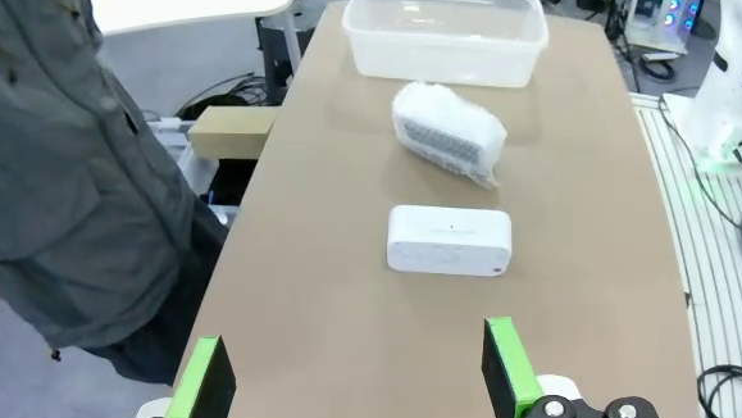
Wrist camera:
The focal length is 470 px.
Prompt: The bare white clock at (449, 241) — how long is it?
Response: About 13.3 centimeters

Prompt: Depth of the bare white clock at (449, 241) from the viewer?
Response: About 47.9 centimeters

